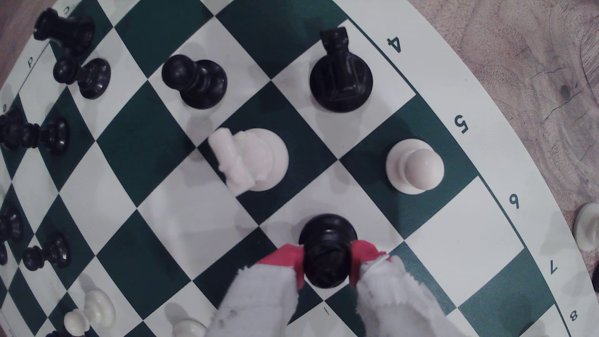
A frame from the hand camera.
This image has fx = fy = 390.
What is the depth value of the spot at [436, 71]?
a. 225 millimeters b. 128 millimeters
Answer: b
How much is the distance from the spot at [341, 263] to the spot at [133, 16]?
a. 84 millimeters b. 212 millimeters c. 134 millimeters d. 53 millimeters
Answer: c
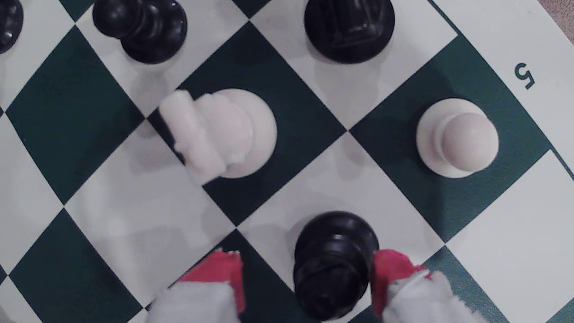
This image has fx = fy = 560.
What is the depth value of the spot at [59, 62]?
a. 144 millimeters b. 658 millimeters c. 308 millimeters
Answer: a
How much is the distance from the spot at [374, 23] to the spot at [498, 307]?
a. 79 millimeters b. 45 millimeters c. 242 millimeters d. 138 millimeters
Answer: a
